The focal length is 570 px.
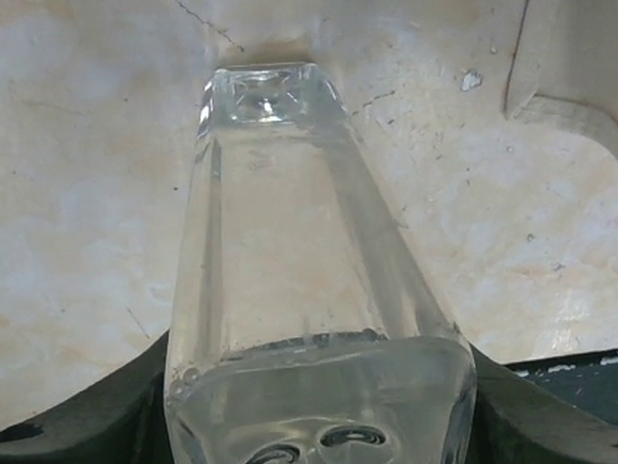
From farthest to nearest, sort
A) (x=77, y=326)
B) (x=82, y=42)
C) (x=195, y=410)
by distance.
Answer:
(x=77, y=326), (x=82, y=42), (x=195, y=410)

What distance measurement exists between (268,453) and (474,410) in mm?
33

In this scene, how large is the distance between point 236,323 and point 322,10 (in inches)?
5.88

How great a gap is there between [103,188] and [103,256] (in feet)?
0.106

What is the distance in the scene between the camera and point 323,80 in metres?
0.203

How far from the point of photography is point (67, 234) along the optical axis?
9.20 inches

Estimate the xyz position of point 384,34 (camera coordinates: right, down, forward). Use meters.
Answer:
(0.028, -0.074, 0.215)

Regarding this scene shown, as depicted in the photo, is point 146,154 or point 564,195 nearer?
point 146,154

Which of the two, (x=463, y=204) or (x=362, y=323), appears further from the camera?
(x=463, y=204)

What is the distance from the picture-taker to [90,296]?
0.250m

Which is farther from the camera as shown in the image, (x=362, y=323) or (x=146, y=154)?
(x=146, y=154)

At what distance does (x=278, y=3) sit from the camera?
0.203 meters

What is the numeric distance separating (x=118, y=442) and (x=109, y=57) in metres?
0.162

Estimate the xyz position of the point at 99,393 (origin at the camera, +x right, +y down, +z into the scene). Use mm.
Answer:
(-34, 27, 93)

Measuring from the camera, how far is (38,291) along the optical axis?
24.5 centimetres

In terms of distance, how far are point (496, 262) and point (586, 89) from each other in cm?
9.4

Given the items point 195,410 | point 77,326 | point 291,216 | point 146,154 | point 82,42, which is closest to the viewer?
point 195,410

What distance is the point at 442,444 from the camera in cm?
9.0

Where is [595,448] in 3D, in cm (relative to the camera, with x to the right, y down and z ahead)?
(3.3, 2.5, 6.3)

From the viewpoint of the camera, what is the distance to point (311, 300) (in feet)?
0.318

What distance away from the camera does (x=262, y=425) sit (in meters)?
0.084

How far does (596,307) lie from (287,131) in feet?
0.776

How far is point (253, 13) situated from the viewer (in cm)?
20.3
